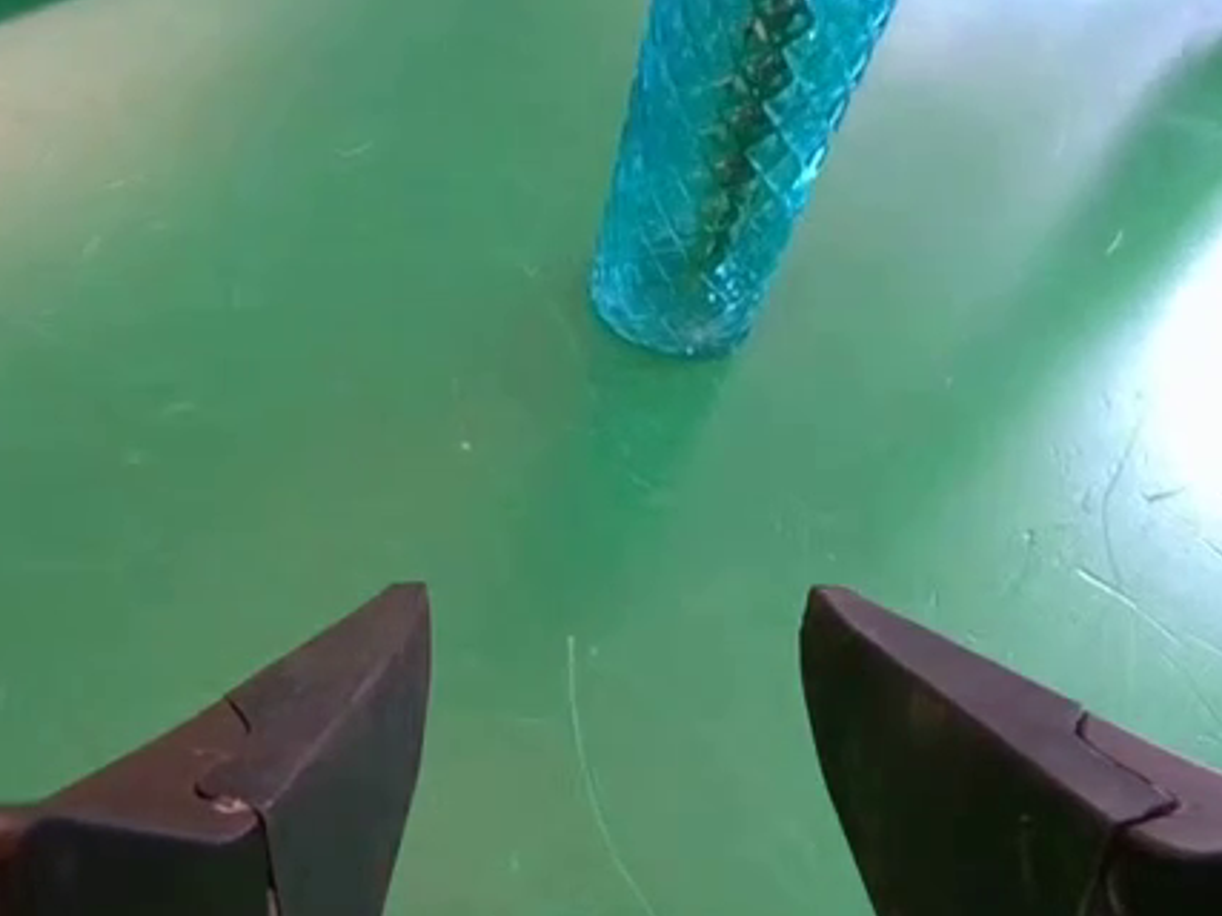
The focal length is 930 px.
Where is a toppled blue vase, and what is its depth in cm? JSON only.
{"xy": [771, 10], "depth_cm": 20.2}
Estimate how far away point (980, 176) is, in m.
0.358
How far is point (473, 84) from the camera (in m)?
0.353
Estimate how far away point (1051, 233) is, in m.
0.343
